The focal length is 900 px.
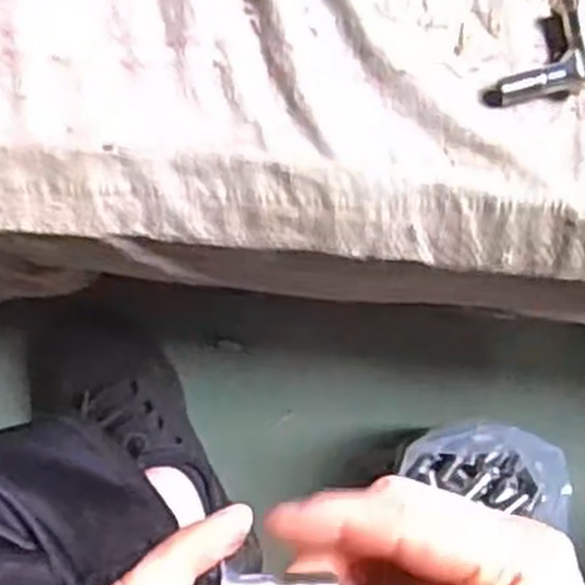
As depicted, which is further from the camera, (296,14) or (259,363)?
(259,363)

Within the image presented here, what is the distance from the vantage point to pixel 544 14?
0.417 meters

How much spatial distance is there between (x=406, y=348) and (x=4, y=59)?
1.222 ft

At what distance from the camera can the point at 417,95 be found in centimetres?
41.0

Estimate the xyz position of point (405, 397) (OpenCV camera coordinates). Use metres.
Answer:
(0.090, 0.084, 0.705)

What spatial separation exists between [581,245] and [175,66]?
7.86 inches

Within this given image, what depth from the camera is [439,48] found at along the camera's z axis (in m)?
0.414

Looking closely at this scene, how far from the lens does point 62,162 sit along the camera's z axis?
1.404 feet

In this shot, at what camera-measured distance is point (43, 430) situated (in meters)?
0.497

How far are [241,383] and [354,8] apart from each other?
0.354 meters

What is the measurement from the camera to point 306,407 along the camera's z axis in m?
0.704

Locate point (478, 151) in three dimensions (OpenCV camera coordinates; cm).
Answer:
(8.3, -6.1, 40.1)

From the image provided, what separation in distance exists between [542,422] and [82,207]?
41.2cm

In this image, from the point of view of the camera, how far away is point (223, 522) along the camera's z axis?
0.828 ft

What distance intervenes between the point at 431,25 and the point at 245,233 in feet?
0.409

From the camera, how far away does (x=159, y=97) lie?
432 mm

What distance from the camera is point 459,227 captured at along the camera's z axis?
408 millimetres

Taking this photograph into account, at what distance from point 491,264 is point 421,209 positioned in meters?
0.043

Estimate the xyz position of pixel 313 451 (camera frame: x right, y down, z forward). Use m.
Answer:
(0.017, 0.126, 0.700)

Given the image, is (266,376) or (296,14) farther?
(266,376)
